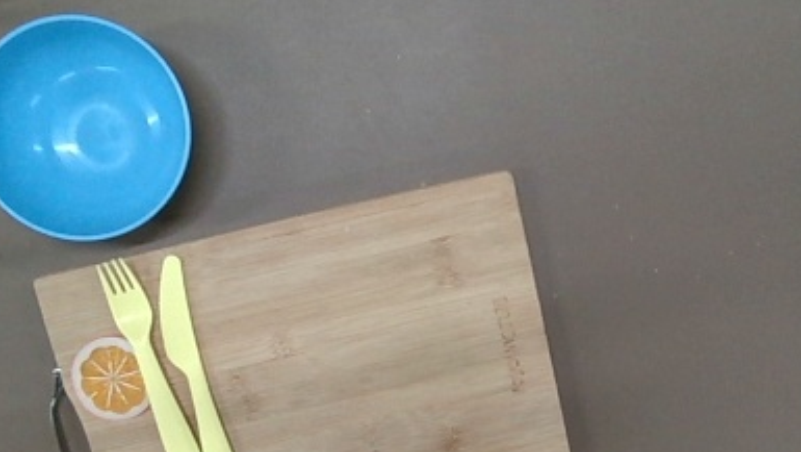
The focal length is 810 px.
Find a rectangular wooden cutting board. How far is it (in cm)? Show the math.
Location: (371, 334)
Endpoints: (89, 438), (543, 333)
Size in pixels = √((543 − 89)² + (438 − 333)²) = 466 px
Actual size ≈ 32.3 cm
Depth = focal length × actual size / size in pixels = 810 × 32.3 / 466 = 56.1 cm
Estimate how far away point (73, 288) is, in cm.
54.0
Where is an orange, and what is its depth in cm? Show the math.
Location: (107, 386)
Endpoints: (94, 342), (119, 420)
Size in pixels = √((119 − 94)² + (420 − 342)²) = 82 px
Actual size ≈ 5.6 cm
Depth = focal length × actual size / size in pixels = 810 × 5.6 / 82 = 55.3 cm
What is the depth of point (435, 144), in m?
0.56
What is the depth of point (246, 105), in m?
0.54
